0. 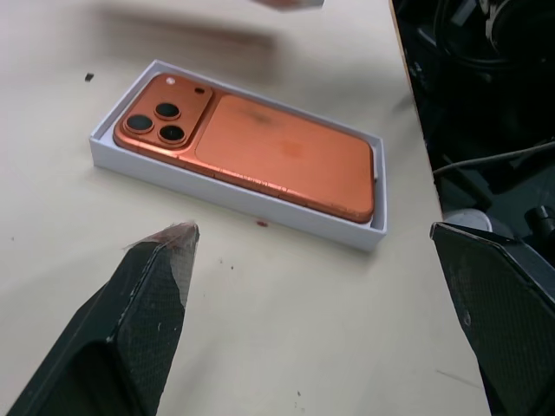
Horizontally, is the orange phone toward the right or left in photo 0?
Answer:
left
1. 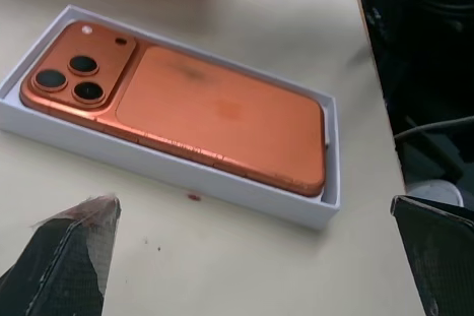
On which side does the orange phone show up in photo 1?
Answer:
left
